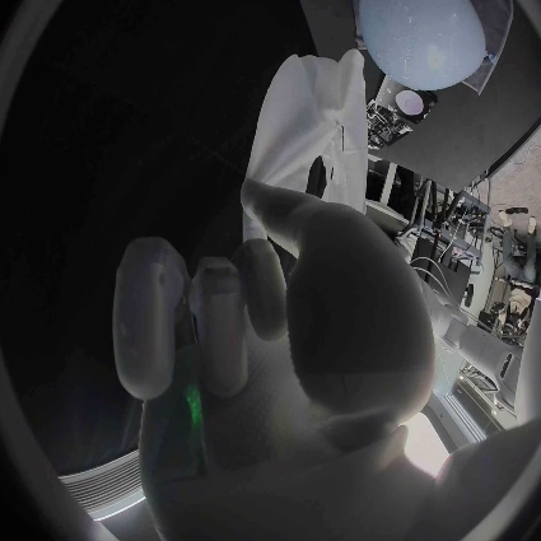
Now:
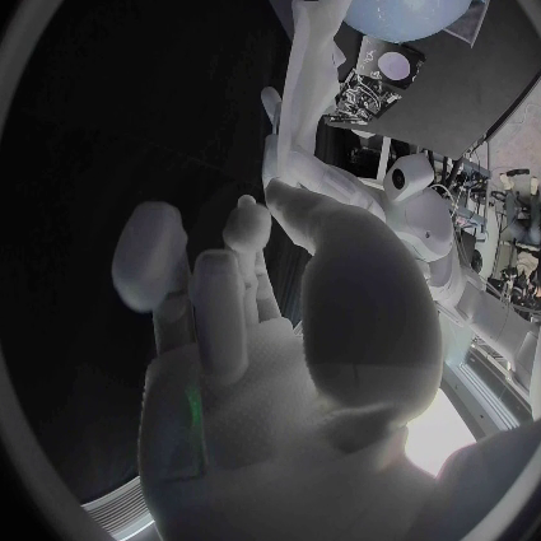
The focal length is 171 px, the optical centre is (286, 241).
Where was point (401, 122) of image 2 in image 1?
[410, 153]
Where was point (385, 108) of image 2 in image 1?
[396, 138]
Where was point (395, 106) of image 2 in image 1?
[406, 137]
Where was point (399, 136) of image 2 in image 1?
[405, 164]
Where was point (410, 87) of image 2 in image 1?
[421, 123]
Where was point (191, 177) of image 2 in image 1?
[211, 172]
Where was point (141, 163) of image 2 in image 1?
[168, 148]
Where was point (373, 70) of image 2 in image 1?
[390, 103]
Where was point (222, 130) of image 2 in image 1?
[244, 133]
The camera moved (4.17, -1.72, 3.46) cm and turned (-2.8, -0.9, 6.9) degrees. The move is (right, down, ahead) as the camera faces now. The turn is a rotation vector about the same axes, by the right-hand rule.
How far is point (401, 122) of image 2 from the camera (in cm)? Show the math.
Match in image 1: (410, 153)
Lens distortion: too large to triangulate
Depth ≈ 47.1 cm
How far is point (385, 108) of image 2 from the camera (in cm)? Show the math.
Match in image 1: (396, 138)
Lens distortion: too large to triangulate
Depth ≈ 44.8 cm
